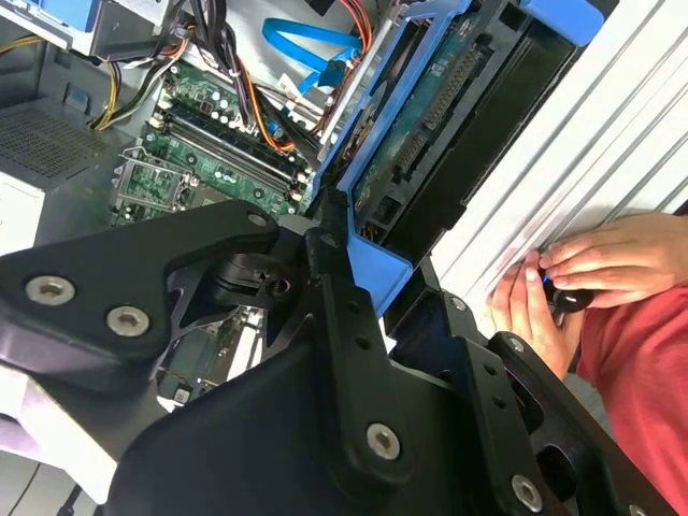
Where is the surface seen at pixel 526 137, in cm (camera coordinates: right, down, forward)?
(19.0, -12.3, 43.7)

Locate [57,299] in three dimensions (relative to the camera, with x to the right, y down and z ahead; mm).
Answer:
(-43, 7, 64)

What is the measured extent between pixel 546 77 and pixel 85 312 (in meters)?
0.11

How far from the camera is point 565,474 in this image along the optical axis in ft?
0.30

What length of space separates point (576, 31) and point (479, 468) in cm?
9.9

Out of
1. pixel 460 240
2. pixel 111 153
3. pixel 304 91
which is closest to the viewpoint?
pixel 304 91

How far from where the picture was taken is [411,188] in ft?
0.41

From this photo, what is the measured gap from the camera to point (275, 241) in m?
0.11

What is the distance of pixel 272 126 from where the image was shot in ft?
1.24

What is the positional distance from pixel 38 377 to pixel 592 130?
49.8cm

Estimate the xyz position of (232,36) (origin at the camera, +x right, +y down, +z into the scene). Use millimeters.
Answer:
(-85, -171, 330)

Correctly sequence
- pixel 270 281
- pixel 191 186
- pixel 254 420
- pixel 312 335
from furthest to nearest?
pixel 191 186 > pixel 270 281 > pixel 312 335 > pixel 254 420

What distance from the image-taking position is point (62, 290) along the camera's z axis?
0.07m

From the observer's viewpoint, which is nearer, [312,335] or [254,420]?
[254,420]

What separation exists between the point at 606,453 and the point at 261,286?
0.09m

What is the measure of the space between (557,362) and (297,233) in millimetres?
484

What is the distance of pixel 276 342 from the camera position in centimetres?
10.3

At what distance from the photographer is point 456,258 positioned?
1.659 feet

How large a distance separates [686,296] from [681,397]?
0.13 meters

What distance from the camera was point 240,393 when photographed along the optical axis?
0.07 meters

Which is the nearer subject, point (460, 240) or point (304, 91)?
point (304, 91)

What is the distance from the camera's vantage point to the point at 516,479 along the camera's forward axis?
0.07 metres

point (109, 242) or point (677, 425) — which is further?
point (677, 425)
